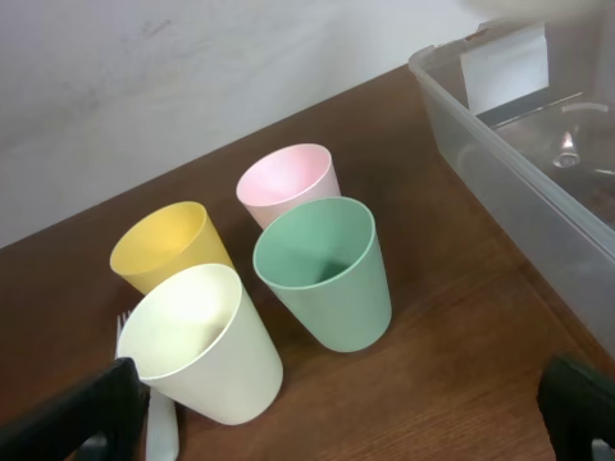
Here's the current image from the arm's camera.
**How far to the side of the end effector does the container near [593, 132] lie? (Unit: centimetres)**
right: 21.9 centimeters

**What's the approach-axis offset to the container near [593, 132] from the fingertips? (Unit: centimetres)**
29.7 centimeters

